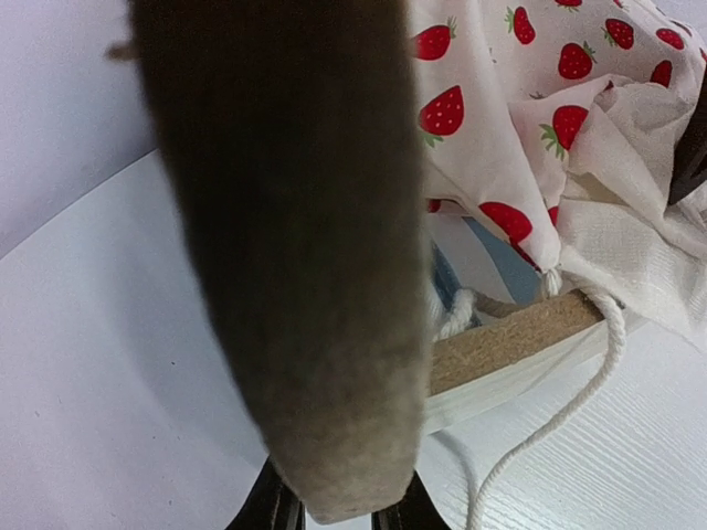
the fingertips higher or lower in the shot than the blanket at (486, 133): lower
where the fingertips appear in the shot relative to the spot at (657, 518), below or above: above
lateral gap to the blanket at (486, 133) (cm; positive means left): -4
